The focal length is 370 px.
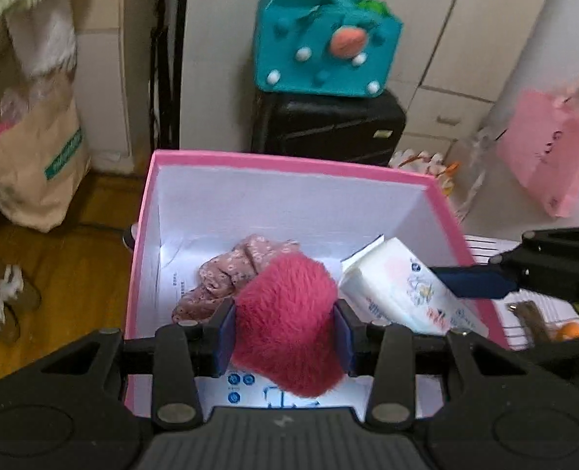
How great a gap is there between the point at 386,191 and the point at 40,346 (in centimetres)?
94.3

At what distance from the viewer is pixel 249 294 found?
0.147 m

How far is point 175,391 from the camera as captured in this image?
6.6 centimetres

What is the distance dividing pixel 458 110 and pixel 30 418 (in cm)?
126.6

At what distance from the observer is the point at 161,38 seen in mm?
889

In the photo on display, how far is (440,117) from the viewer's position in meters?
1.086

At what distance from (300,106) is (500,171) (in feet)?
2.463

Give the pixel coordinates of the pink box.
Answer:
(199, 160)

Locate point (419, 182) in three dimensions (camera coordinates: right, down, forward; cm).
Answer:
(9.6, -3.8, 25.4)

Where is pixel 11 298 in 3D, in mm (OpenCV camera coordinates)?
(-750, 180, 768)

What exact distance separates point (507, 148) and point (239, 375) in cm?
104.6

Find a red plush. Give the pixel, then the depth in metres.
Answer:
(285, 324), 0.135 metres

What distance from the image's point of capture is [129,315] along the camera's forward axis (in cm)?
14.3

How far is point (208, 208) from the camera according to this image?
248mm

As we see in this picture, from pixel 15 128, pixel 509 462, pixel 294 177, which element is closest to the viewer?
pixel 509 462

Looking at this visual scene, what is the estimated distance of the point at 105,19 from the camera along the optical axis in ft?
2.435

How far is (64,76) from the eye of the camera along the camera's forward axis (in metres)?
0.746

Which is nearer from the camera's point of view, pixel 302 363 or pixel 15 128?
pixel 302 363

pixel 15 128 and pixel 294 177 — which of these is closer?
pixel 294 177
